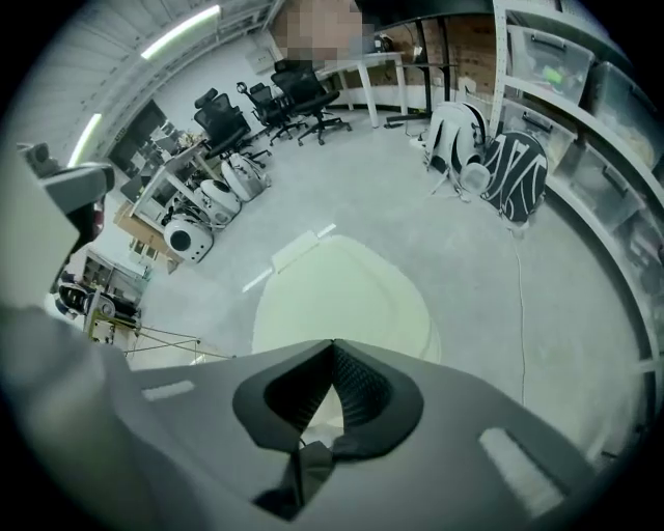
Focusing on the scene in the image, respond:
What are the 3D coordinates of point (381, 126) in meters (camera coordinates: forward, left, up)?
(1.314, -0.506, 1.455)

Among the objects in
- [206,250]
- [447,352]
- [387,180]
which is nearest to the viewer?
[447,352]

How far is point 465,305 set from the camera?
471 mm

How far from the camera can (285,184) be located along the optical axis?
4.126 ft

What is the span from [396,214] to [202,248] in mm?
1506

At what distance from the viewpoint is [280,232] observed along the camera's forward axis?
3.171 ft

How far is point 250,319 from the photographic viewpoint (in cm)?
74.2

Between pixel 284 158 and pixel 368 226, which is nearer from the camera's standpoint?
pixel 368 226

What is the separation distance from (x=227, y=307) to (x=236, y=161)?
46.10 inches

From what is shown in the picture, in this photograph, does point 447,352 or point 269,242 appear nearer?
point 447,352

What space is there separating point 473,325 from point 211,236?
182.8 cm

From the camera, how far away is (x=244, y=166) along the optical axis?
1.096m

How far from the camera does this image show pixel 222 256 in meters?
1.082

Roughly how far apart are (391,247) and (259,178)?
50.07 inches

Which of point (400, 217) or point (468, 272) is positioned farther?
point (400, 217)

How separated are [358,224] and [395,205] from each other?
8.95 inches

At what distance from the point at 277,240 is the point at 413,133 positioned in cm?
146.8

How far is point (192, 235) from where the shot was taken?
1.018m

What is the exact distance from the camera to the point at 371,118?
1.256 m

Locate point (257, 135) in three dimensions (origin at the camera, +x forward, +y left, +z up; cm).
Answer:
(320.2, 199.1, 334.8)

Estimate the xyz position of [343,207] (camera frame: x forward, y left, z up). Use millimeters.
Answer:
(888, -60, 321)

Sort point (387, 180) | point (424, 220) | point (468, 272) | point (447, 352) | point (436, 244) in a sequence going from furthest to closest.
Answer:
point (387, 180) > point (424, 220) > point (436, 244) > point (468, 272) > point (447, 352)

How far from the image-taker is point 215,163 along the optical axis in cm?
238.4
